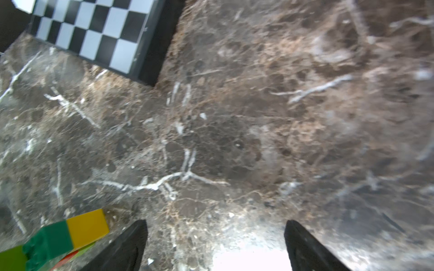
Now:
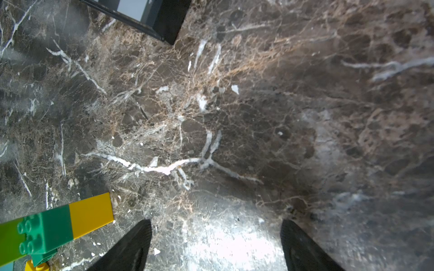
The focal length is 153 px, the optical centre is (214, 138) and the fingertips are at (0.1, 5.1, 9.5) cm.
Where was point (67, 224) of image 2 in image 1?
[68, 238]
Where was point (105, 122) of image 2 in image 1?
[100, 153]
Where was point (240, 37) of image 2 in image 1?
[203, 78]
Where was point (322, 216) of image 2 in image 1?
[272, 202]
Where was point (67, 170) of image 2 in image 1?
[63, 200]
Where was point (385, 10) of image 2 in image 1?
[289, 59]
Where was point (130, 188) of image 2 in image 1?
[124, 207]
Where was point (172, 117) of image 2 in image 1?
[156, 141]
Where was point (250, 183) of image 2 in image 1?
[220, 186]
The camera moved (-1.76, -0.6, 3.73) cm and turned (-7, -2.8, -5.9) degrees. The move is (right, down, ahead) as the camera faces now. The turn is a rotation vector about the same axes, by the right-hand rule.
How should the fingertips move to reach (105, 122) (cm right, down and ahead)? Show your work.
Same point in image 1: (100, 153)
Lens distortion: small
Corrected for the turn = (100, 153) rotated by (7, 2.8, 5.9) degrees = (111, 123)
Parallax in x = 111 - 105 = 6 px, too small to triangulate
Depth by eye: about 18.7 cm
Right of the camera: about -13.4 cm
Down from the camera: about -1.8 cm
Offset = (right, down, depth) - fingertips = (-13.4, -1.8, 18.7) - (0.1, 5.1, 9.5) = (-13.5, -6.9, 9.2) cm
Would closing now pinch that exact spot? no
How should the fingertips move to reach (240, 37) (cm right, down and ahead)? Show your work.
Same point in image 1: (203, 78)
Lens distortion: small
Corrected for the turn = (203, 78) rotated by (7, 2.8, 5.9) degrees = (218, 55)
Parallax in x = 218 - 240 = -22 px
Pixels from centre = 218 - 214 = 4 px
Depth = (focal length * move right - pixels from centre * move ahead) / parallax = (153 * (-1.76) - 4 * 3.73) / (-22) = (-269.28 - 14.92) / (-22) = -284.2 / (-22) = 12.9 cm
Right of the camera: about 2.2 cm
Down from the camera: about -8.0 cm
Offset = (right, down, depth) - fingertips = (2.2, -8.0, 12.9) - (0.1, 5.1, 9.5) = (2.1, -13.1, 3.4) cm
Would closing now pinch that exact spot? no
